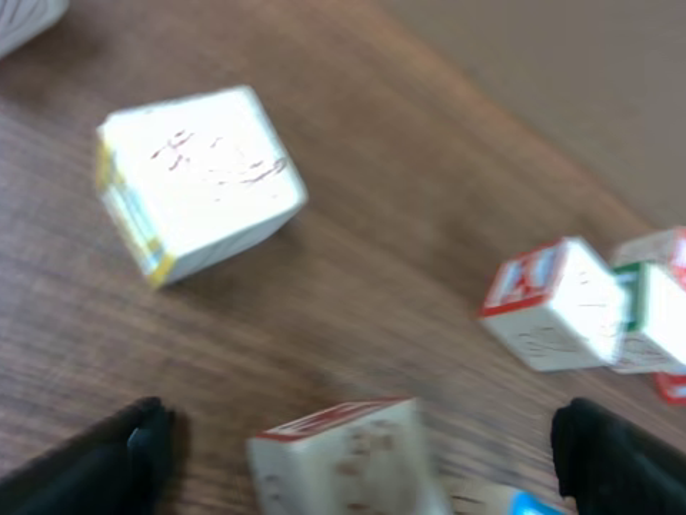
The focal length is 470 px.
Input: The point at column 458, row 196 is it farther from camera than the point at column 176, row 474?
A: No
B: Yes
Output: B
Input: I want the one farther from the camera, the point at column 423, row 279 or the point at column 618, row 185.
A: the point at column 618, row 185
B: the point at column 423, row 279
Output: A
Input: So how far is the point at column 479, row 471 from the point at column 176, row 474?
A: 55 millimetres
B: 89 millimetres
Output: B
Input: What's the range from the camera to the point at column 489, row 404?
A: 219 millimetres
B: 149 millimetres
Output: B
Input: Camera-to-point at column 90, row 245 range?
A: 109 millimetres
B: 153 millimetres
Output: A
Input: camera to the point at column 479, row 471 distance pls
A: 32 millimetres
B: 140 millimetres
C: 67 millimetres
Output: B
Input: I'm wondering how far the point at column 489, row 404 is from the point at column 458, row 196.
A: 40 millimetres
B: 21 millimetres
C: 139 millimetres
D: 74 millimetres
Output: D
